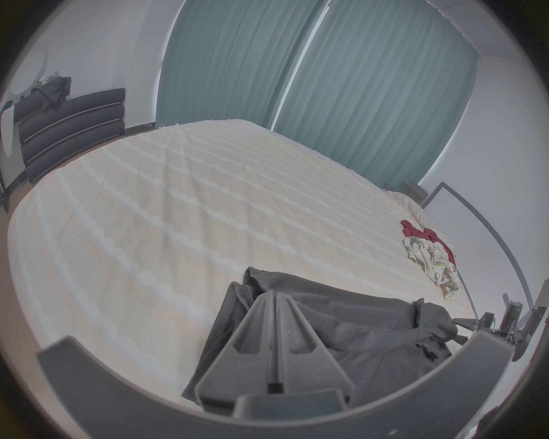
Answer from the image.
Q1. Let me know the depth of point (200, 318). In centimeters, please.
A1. Around 13.7 centimeters

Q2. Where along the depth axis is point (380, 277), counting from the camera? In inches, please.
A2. Around 11.8 inches

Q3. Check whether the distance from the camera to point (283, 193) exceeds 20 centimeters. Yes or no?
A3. Yes

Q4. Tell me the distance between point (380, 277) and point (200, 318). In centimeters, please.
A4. Around 37.9 centimeters

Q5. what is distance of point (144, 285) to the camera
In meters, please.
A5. Around 0.132 meters

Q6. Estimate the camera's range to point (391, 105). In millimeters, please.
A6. Around 953 millimeters

